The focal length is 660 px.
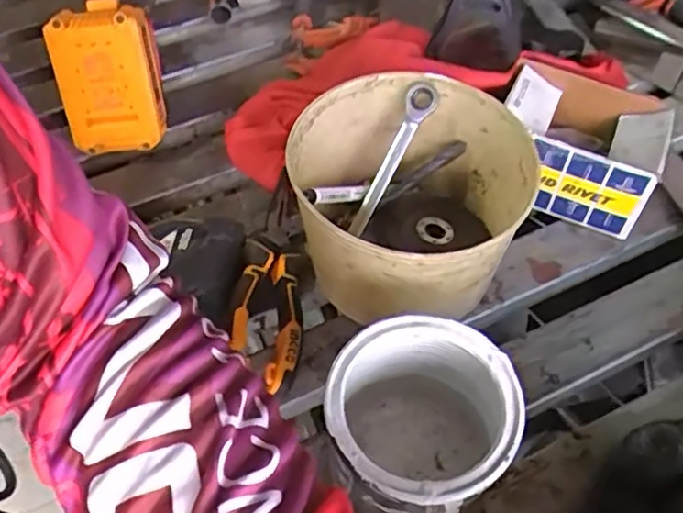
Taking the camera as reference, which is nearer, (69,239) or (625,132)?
(69,239)

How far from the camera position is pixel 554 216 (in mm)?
536

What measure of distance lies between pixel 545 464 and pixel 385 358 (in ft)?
0.45

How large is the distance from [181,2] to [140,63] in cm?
23.5

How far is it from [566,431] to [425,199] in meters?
0.20

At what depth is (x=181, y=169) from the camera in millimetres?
627

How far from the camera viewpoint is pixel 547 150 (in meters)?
0.48

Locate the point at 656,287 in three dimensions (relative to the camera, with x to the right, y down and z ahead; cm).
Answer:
(23.7, 2.3, 49.6)

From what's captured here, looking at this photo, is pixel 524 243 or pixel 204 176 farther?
pixel 204 176

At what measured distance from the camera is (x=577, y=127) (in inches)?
21.52

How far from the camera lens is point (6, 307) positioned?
23.8 centimetres

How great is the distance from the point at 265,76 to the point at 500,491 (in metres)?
0.43

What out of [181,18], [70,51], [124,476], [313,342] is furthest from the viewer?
[181,18]

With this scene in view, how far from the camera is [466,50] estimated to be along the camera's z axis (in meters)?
0.60

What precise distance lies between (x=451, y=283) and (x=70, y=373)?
239 mm

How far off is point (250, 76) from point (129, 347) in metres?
0.43

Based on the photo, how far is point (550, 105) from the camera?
542mm

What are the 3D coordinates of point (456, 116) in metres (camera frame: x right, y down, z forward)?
(0.084, -0.102, 0.479)

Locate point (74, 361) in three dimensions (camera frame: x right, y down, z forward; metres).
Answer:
(-0.106, 0.042, 0.260)

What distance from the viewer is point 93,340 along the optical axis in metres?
0.26

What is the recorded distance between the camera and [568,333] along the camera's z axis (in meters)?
0.47

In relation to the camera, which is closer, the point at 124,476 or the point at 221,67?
the point at 124,476

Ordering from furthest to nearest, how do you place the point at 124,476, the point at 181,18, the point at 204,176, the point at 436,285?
the point at 181,18
the point at 204,176
the point at 436,285
the point at 124,476
